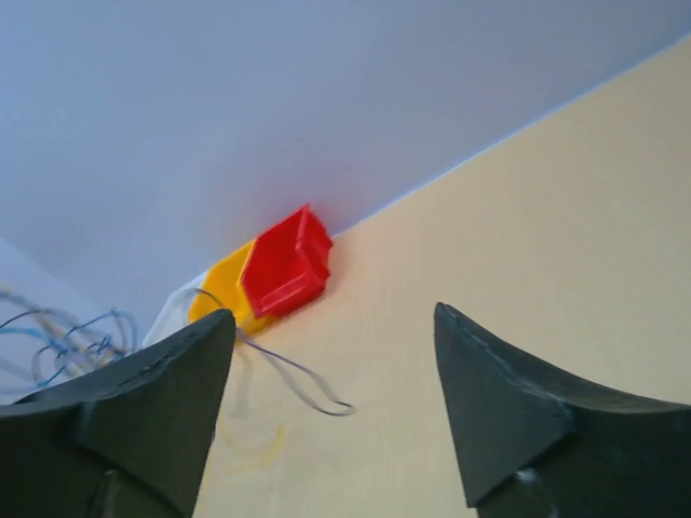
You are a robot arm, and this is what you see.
Between the point at (0, 133) and the point at (122, 241), which is nearer the lens?
the point at (0, 133)
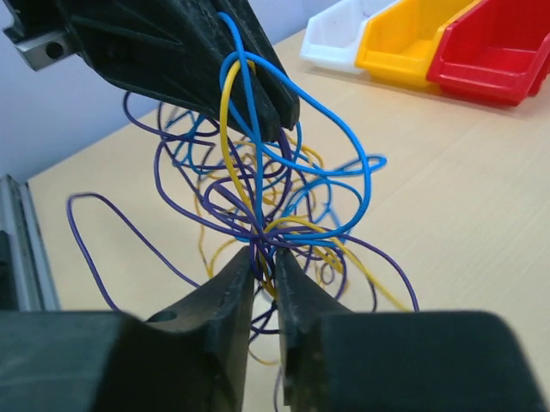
Between the point at (467, 106) and the point at (279, 124), which is nearer the lens?
the point at (279, 124)
